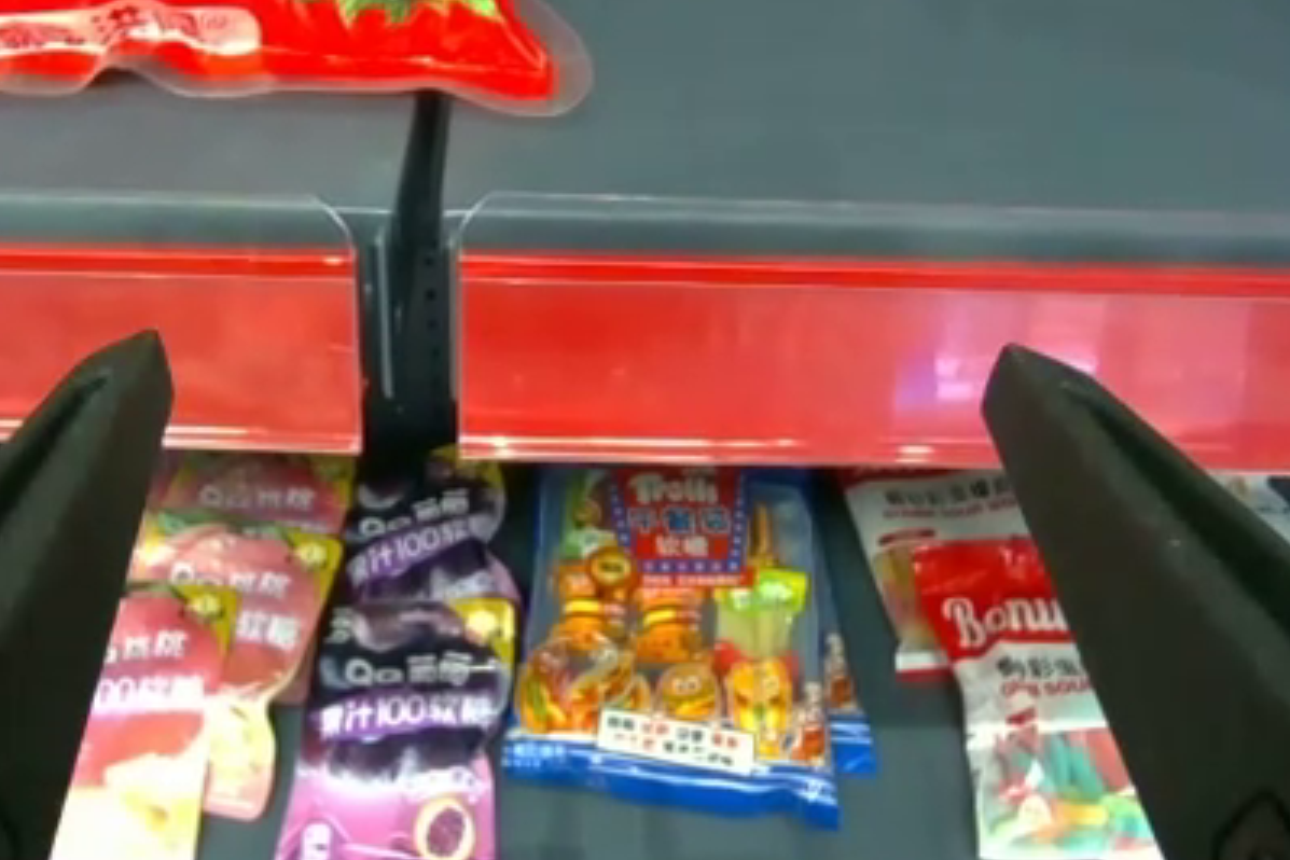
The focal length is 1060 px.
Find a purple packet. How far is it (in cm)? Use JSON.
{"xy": [389, 813], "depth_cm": 55.3}
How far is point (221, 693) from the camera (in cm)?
57.9
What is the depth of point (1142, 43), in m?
0.260
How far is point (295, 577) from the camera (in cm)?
62.6
